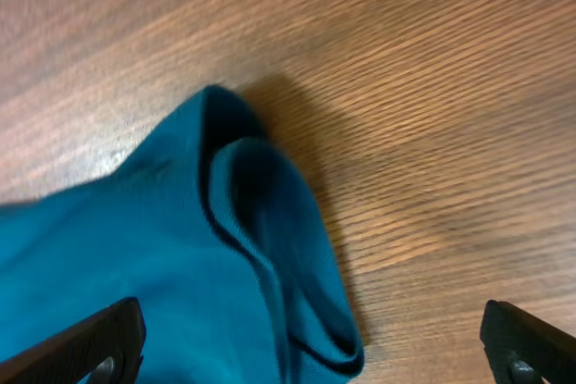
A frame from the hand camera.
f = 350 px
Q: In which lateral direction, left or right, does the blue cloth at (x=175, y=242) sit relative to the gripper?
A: Easy: left.
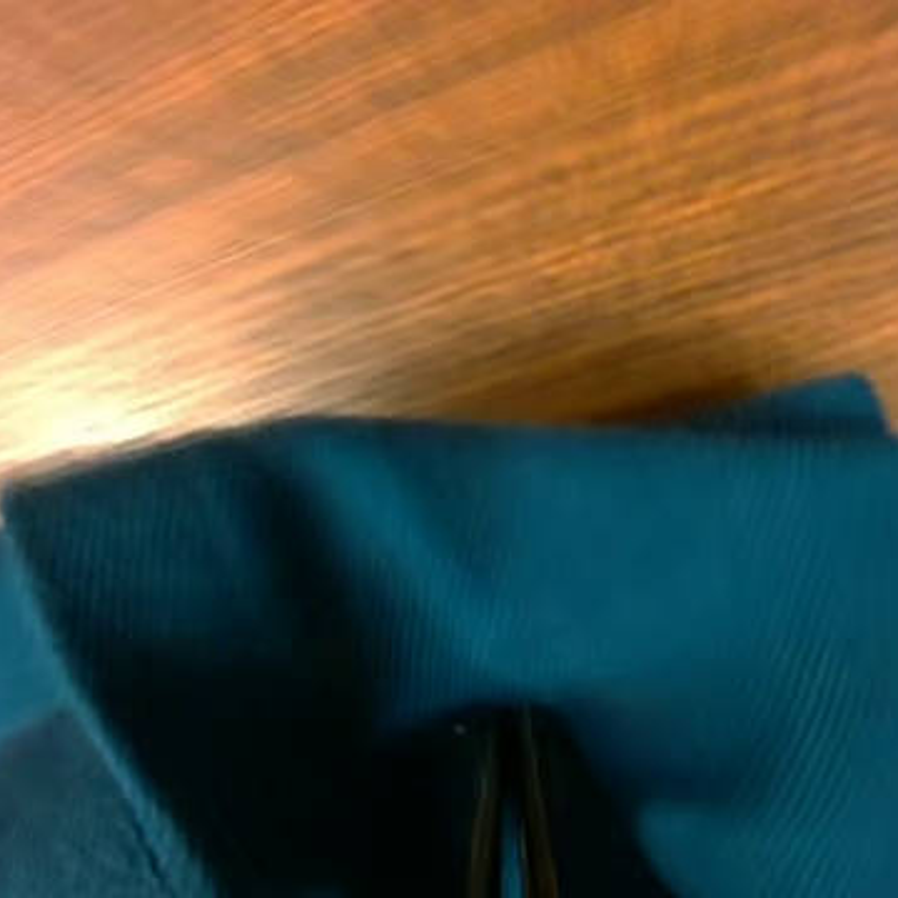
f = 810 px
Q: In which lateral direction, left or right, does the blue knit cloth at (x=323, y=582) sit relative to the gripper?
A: Easy: left.
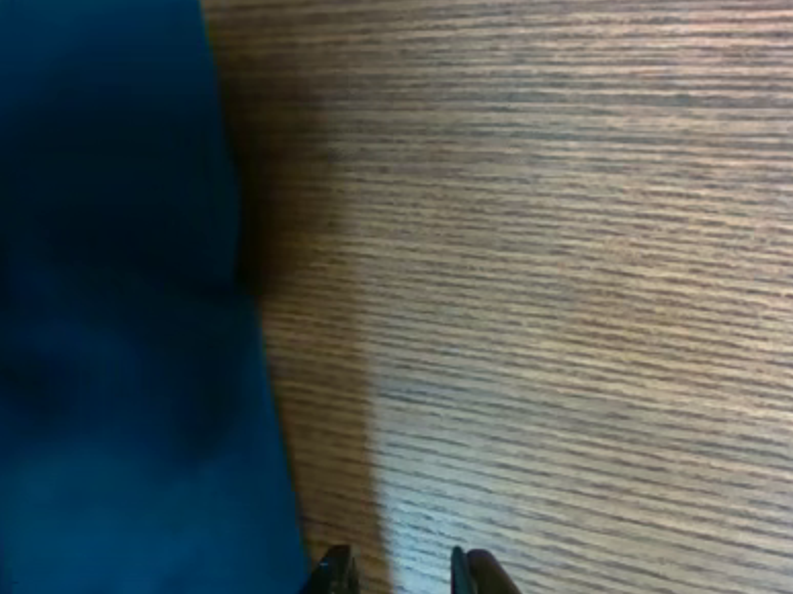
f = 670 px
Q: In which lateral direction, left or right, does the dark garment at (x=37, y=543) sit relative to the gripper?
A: Easy: left.
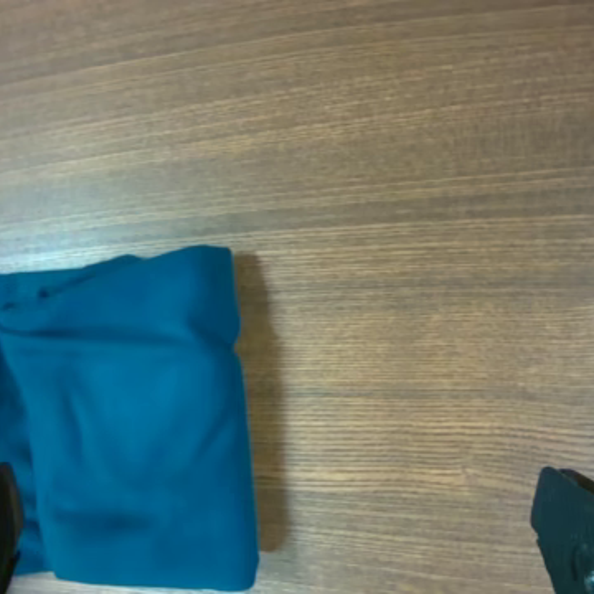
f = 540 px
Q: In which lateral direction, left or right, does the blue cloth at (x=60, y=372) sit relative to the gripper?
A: Easy: left.
